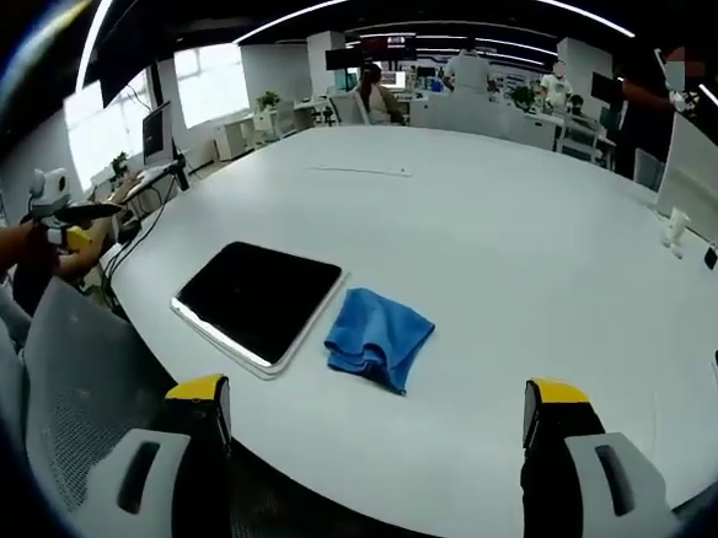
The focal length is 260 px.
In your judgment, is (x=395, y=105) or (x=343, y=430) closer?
(x=343, y=430)

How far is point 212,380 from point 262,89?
587.6 centimetres

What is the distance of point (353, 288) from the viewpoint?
28.9 cm

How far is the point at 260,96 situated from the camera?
13.664ft

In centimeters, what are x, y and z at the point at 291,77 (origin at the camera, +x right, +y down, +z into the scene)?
(-155.4, -438.1, 460.0)

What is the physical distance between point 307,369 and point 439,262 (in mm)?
212

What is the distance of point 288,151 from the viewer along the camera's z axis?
896 millimetres

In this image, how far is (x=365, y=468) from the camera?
155 millimetres

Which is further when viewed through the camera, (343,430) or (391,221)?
(391,221)

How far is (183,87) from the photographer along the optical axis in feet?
9.388

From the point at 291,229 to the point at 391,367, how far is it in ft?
0.991

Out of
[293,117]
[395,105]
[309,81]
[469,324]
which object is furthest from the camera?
[309,81]

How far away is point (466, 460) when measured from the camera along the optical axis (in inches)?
5.88

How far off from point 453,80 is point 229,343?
288.0 cm

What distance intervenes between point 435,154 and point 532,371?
69.8 cm

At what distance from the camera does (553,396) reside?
72 mm

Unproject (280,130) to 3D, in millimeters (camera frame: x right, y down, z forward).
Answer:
(-1135, -1998, 3241)

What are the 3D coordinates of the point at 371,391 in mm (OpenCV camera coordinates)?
(11, 107, 208)

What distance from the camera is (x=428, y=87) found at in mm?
3753

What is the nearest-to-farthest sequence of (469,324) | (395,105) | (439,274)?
(469,324)
(439,274)
(395,105)

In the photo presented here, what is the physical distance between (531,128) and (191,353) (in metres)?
3.123

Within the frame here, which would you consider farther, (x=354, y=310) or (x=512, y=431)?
(x=354, y=310)

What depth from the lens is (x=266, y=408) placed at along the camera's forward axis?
19.9 centimetres
